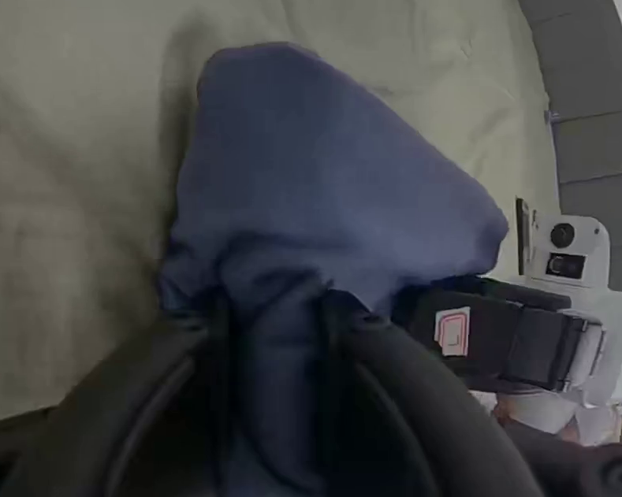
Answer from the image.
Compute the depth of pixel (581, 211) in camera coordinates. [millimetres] That's 962 mm.
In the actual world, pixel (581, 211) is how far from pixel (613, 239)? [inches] I get 4.2 in.
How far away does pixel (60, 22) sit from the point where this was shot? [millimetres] 89 mm, roughly.
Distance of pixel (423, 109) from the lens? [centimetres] Pixel (423, 109) sits about 30.4 cm away.
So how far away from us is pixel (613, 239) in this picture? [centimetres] Looks like 91.9 cm.
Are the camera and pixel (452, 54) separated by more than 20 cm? Yes.
